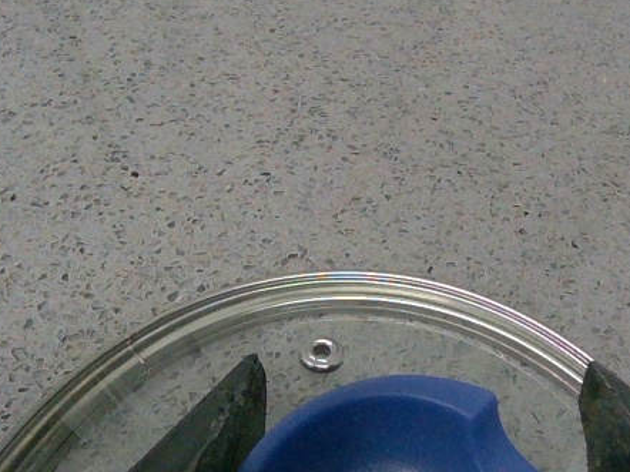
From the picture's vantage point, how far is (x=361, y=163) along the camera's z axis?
192 millimetres

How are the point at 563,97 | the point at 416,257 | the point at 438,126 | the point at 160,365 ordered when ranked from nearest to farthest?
the point at 160,365 → the point at 416,257 → the point at 438,126 → the point at 563,97

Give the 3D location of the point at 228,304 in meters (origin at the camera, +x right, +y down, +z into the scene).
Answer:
(-0.021, 0.017, 0.144)

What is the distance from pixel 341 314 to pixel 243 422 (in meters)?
0.07

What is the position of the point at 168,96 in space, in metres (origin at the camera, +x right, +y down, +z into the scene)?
(-0.050, -0.048, 0.206)

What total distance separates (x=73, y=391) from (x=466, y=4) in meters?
0.25

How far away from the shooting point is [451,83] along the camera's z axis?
23.1 cm

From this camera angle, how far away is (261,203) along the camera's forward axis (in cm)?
17.5

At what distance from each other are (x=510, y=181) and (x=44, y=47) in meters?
0.17

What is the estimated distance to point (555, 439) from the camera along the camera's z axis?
13.0cm

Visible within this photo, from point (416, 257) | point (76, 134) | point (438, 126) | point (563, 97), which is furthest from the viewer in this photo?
point (563, 97)

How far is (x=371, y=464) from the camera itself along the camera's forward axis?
0.08 metres

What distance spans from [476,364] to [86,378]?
93mm

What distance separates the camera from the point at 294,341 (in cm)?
14.5

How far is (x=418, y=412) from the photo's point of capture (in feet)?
0.25

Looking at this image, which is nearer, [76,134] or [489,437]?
[489,437]

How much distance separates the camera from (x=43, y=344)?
138 mm

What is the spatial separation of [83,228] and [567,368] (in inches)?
5.32

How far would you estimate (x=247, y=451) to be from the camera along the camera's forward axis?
0.09 meters

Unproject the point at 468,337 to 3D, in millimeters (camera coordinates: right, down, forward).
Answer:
(41, 27, 148)

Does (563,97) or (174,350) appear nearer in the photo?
(174,350)

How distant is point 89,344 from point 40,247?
35mm
